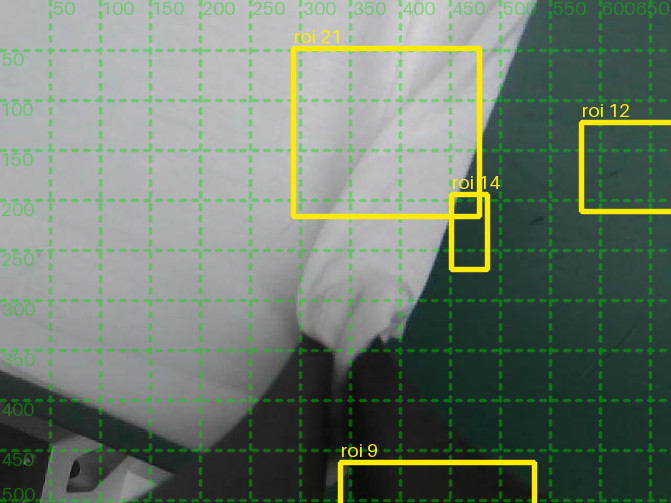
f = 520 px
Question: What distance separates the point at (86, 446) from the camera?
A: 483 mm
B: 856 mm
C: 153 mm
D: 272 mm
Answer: D: 272 mm

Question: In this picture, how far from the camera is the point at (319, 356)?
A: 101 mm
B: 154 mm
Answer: A: 101 mm

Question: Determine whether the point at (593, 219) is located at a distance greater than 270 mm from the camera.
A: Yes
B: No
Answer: B: No

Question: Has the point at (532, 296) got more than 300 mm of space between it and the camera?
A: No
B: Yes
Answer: A: No

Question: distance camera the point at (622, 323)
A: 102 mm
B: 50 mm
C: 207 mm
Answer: C: 207 mm

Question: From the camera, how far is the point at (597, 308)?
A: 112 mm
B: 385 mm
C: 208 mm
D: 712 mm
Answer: C: 208 mm

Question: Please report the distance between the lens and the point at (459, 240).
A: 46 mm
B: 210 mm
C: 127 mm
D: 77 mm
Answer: B: 210 mm

